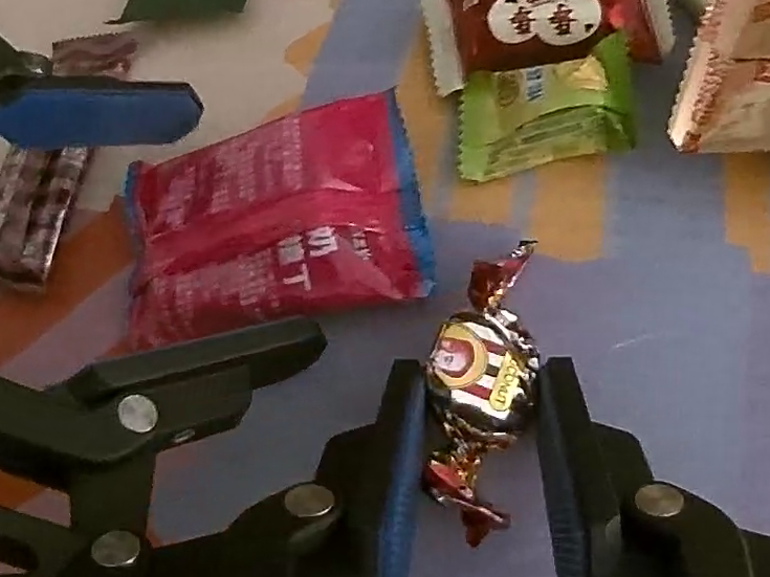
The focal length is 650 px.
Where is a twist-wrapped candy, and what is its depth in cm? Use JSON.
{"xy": [485, 363], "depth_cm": 11.0}
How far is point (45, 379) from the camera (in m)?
0.14
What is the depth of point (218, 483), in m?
0.13
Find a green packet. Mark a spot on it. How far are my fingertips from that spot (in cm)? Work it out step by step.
Where the fingertips would meet: at (486, 381), depth ≈ 12.9 cm
Green packet: at (521, 118), depth ≈ 14.6 cm
Ahead = object depth - fingertip depth = 14.6 - 12.9 = 1.7 cm
Right of the fingertips ≈ 0.8 cm
Down from the fingertips ≈ -5.6 cm
Straight-line distance = √(ahead² + right² + down²) = √(1.7² + 0.8² + (-5.6)²) = 5.9 cm
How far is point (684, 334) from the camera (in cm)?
12.9
